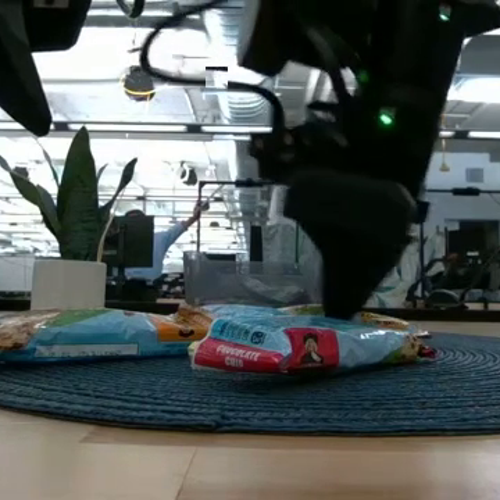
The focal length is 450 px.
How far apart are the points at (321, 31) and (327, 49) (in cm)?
1.1
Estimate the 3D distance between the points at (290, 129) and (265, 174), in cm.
3.8
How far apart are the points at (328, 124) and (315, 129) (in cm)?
0.8
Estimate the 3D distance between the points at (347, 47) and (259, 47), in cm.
4.9
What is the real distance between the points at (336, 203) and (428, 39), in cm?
11.7
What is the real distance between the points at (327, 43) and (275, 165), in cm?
7.8
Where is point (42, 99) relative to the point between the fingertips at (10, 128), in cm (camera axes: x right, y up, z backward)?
0.8, 1.4, -0.9
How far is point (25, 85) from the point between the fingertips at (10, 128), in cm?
2.0
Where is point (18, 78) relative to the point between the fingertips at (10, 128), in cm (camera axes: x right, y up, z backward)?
-0.1, 2.2, -0.9
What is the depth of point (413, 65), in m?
0.251
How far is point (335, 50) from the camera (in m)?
0.248
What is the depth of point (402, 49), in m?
0.251
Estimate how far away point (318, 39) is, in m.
0.243
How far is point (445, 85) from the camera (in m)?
0.259
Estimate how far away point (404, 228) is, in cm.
20.1
